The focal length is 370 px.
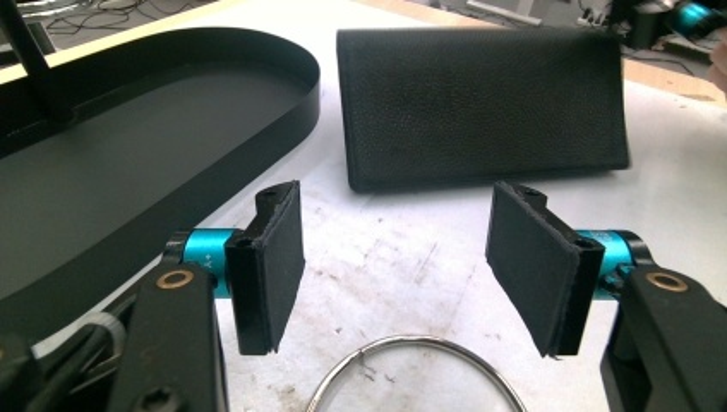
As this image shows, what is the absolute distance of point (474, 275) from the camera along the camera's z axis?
18.8cm

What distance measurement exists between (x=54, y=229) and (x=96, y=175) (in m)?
0.04

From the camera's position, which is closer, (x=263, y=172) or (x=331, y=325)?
(x=331, y=325)

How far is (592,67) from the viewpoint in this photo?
23.4 cm

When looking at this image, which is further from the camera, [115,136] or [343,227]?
[115,136]

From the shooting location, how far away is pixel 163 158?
234 millimetres

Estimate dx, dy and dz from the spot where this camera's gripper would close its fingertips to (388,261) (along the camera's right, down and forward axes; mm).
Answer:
(3, 21, 77)

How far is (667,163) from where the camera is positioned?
0.882 feet

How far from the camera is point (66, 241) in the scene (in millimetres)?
186

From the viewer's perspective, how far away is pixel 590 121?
236 millimetres

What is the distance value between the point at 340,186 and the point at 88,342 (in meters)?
0.17

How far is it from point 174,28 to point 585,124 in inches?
15.46

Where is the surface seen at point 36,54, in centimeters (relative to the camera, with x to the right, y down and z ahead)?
(-19.4, -9.0, 21.9)

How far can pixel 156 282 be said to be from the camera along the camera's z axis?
0.07 m

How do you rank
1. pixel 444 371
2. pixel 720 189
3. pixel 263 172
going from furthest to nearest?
pixel 720 189
pixel 263 172
pixel 444 371

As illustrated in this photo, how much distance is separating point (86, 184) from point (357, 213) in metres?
0.16

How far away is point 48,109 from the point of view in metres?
0.24

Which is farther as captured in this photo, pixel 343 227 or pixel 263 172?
pixel 263 172

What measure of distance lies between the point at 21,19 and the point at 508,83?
0.28 metres

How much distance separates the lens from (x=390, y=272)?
186 millimetres

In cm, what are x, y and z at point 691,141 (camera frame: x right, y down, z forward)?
(25.9, -5.1, 29.2)

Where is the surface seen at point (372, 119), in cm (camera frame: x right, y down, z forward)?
(0.5, -5.0, 21.5)

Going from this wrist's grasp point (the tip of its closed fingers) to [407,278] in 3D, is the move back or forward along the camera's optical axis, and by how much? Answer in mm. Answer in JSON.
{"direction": "forward", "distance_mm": 71}

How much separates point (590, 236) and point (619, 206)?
0.19 m

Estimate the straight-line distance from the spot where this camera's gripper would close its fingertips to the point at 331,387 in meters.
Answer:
0.07

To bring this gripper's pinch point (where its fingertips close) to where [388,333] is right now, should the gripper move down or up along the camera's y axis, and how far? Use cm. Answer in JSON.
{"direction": "down", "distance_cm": 4.9}

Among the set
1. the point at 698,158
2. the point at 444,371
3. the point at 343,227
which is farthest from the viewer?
the point at 698,158
